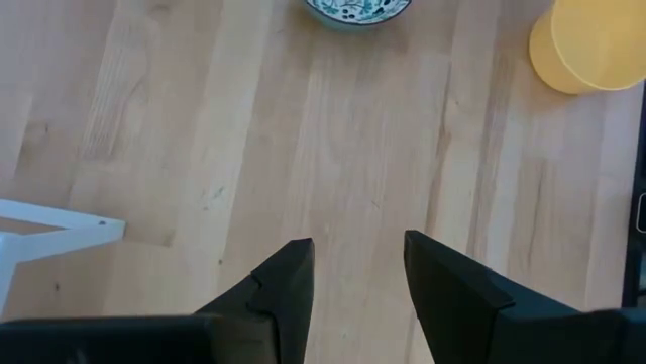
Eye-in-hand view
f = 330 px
camera distance the point at <490, 56> minus the point at <68, 57>	54 millimetres
the point at <238, 24> depth value	314 millimetres
depth to the point at <476, 242>	331 millimetres
the point at <245, 270> distance from lens	301 millimetres
the point at <468, 254> camera distance	329 millimetres
